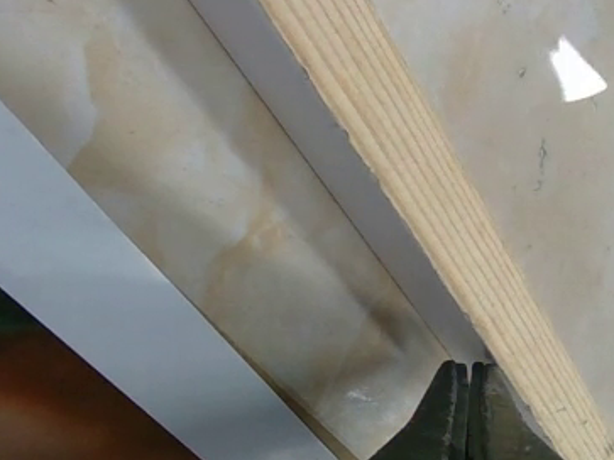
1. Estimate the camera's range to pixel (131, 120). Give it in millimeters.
115 mm
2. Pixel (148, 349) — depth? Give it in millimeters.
118 mm
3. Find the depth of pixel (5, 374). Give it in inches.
4.3 in
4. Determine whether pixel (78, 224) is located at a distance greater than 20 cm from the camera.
nope
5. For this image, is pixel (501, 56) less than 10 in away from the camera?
yep
